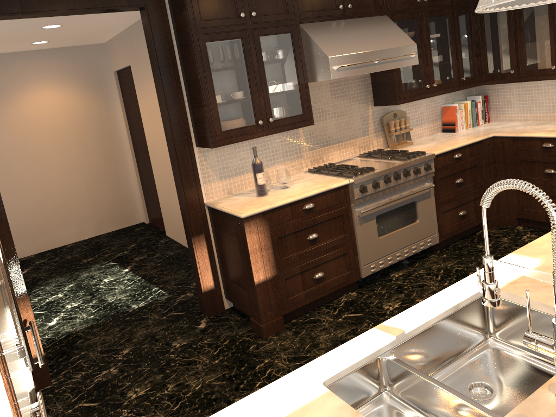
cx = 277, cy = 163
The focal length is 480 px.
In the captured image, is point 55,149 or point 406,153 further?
point 55,149

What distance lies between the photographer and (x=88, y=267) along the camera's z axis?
17.8 ft

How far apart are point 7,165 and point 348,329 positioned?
4.94 metres

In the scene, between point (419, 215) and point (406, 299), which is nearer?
point (406, 299)

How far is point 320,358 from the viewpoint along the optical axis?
1.45 metres

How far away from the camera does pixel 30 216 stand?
6.26 metres

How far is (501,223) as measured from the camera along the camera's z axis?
4.70m

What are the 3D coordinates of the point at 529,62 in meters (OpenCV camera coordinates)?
(2.33, -0.93, 4.43)

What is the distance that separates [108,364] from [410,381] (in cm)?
262

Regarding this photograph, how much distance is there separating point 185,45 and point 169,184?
8.33 feet

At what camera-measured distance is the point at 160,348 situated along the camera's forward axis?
11.3ft

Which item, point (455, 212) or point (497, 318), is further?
point (455, 212)

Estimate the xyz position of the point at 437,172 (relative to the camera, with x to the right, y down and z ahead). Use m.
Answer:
(1.39, 0.08, 4.19)

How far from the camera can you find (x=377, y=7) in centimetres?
410

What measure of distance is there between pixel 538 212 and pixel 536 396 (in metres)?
3.66

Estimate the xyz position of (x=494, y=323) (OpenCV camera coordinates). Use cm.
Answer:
(78, 58, 173)

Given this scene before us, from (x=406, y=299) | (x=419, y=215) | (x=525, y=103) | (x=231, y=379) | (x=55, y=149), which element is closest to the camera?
(x=231, y=379)

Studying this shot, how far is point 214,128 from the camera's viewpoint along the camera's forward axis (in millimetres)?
3384

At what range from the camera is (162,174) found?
5.72m

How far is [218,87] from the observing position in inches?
133

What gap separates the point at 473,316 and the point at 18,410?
57.0 inches

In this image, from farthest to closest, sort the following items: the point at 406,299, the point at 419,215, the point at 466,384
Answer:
the point at 419,215
the point at 406,299
the point at 466,384

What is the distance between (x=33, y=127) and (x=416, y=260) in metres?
4.99
